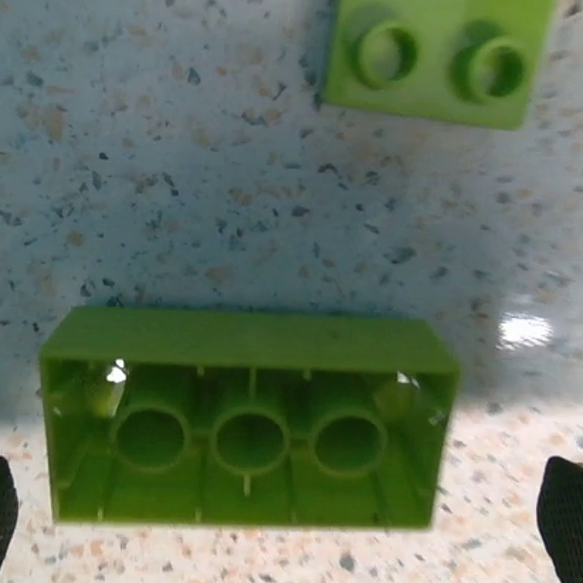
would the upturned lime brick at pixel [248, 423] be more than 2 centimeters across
yes
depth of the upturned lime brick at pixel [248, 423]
The depth is 95 millimeters.
